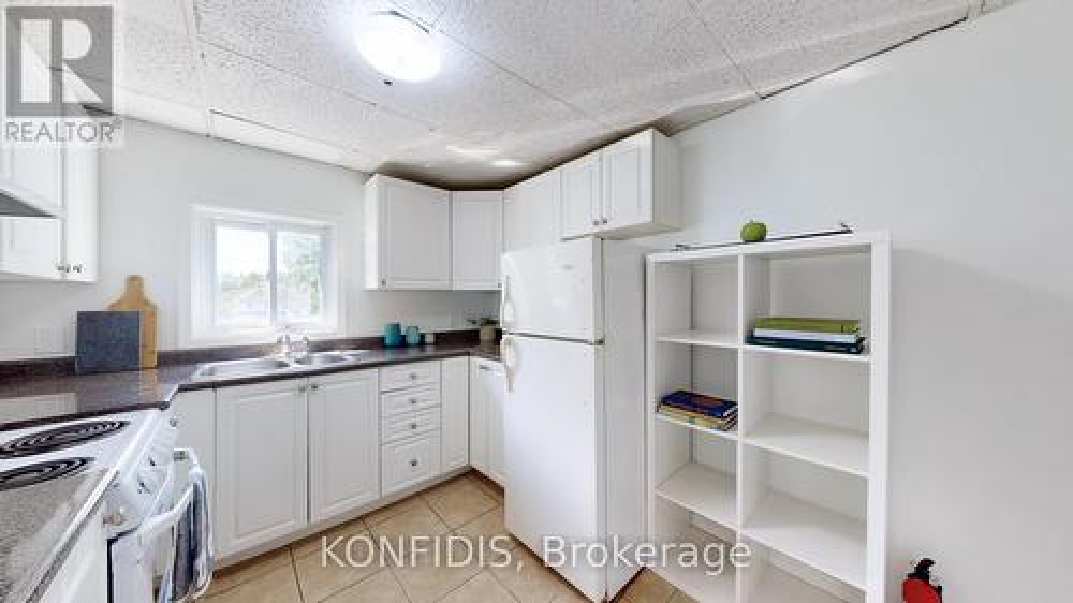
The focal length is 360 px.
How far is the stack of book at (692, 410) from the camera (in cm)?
161.4
